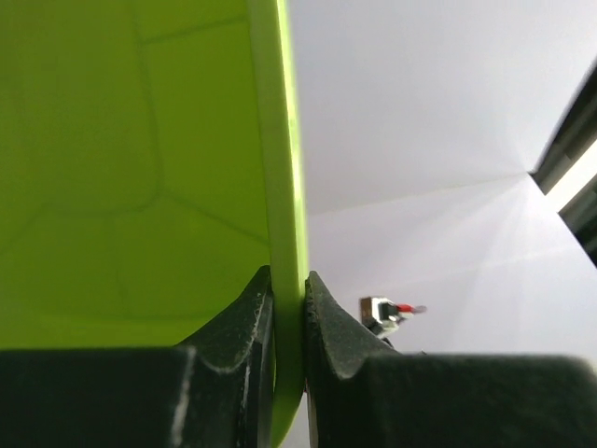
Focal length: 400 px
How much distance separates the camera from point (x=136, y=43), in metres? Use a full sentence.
From the viewpoint of this photo, point (x=136, y=43) is 0.163 metres away.
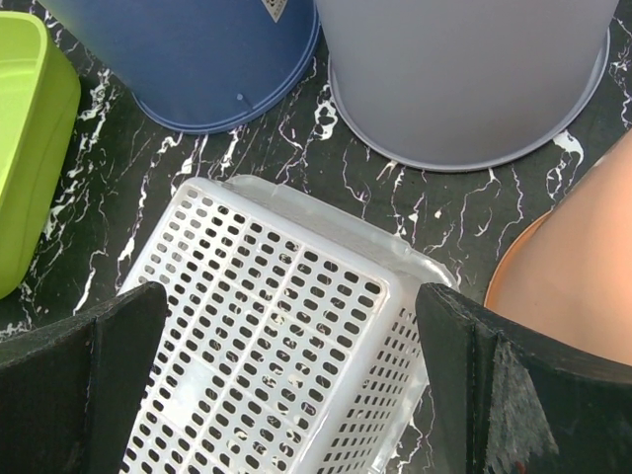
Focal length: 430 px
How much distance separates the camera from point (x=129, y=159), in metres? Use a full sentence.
From the viewpoint of this photo, point (x=129, y=159) is 0.492 metres away.
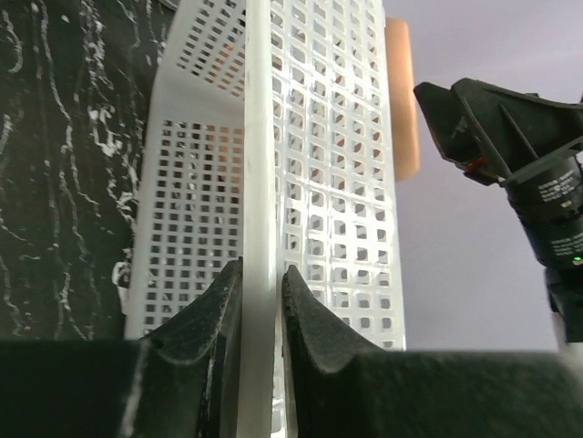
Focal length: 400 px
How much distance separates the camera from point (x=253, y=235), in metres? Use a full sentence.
From the viewpoint of this photo, point (x=253, y=235) is 0.125 metres away.
